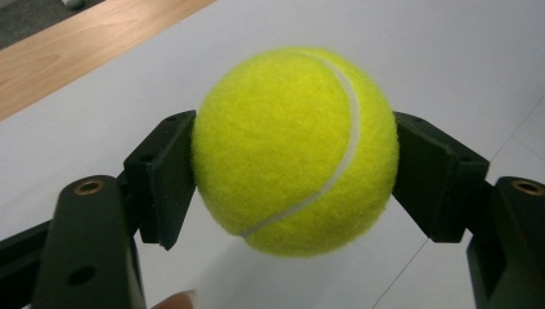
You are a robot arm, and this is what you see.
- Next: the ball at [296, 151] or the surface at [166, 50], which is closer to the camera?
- The ball at [296, 151].
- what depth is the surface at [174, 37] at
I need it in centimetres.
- ~27.2cm.
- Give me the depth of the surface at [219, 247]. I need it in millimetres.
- ~196mm.
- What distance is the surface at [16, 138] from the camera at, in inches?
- ~8.8in.
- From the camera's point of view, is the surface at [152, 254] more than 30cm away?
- No.
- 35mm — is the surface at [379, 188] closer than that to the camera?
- No.
